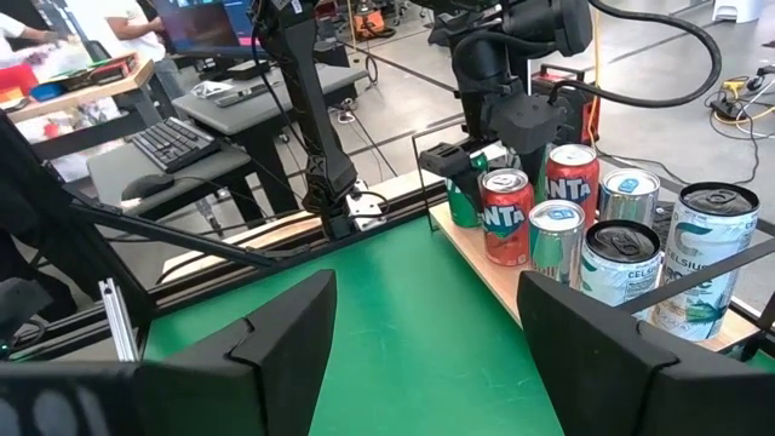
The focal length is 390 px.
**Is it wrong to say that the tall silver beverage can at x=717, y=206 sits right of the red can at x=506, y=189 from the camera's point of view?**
no

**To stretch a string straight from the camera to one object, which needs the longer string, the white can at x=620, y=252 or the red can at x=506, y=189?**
the red can

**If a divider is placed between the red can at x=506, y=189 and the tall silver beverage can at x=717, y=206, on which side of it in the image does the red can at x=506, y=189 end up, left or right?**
left

